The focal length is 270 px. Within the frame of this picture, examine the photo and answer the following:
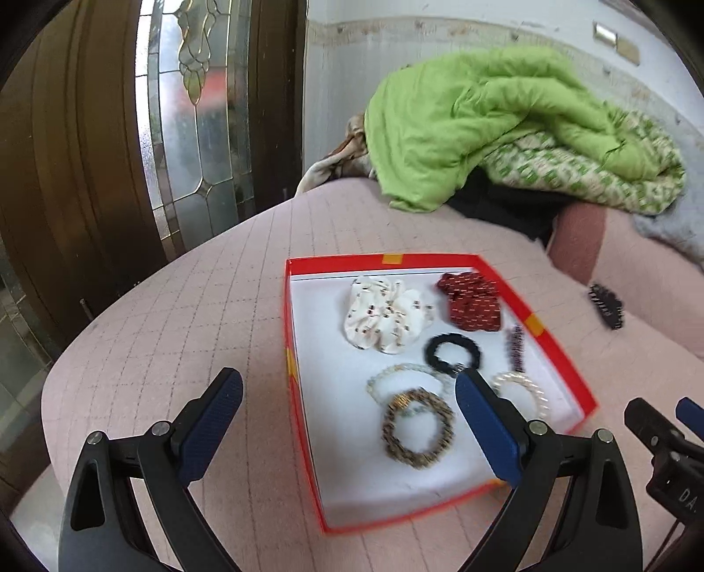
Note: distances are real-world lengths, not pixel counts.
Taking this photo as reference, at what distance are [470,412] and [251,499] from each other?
0.147 m

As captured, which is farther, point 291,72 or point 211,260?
point 291,72

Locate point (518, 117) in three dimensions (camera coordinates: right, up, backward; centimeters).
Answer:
(36.8, 38.7, -40.8)

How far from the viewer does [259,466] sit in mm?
152

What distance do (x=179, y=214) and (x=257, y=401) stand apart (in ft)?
2.182

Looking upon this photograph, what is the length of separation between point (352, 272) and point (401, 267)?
0.063 meters

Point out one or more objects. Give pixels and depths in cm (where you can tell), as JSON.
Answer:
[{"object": "gold-brown bracelet", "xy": [417, 434]}, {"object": "pale bead bracelet", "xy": [396, 376]}, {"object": "white scrunchie", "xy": [385, 319], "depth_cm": 21.5}, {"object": "red dotted scrunchie", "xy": [473, 299], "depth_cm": 25.8}, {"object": "red-rimmed tray", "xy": [445, 260], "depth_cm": 34.1}, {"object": "black hair tie", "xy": [453, 354]}]

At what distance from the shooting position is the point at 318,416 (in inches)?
7.28

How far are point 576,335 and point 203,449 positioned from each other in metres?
0.423

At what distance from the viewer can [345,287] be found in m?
0.302

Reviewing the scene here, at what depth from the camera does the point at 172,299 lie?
0.909ft

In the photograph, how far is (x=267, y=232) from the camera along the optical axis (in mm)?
415

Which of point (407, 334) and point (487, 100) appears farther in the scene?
point (487, 100)

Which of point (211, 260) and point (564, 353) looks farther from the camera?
point (211, 260)

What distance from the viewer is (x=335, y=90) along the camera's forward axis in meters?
0.782

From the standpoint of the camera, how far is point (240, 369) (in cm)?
21.5

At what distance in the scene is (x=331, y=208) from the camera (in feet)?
1.592

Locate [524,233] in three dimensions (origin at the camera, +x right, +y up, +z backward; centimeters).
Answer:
(37.4, 13.1, -48.1)
